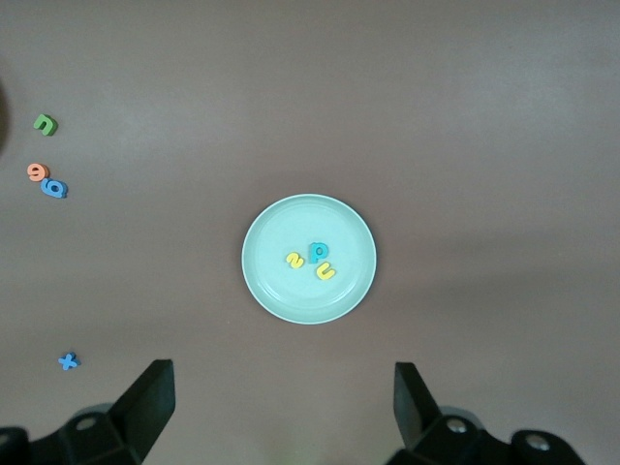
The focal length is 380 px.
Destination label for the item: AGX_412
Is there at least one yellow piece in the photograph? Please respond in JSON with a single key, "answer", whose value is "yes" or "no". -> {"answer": "yes"}
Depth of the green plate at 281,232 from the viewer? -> 565 millimeters.
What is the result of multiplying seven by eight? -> Fifty-six
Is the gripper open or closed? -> The gripper is open.
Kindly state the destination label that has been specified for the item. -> AGX_412
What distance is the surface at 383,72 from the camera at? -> 528 millimeters.
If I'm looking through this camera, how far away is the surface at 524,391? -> 618 millimeters.
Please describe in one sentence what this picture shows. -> The picture shows a round, light turquoise plate holding a few small colourful letters on a plain greyish surface, with further small pieces to the left and two dark gripper fingers at the bottom edge.
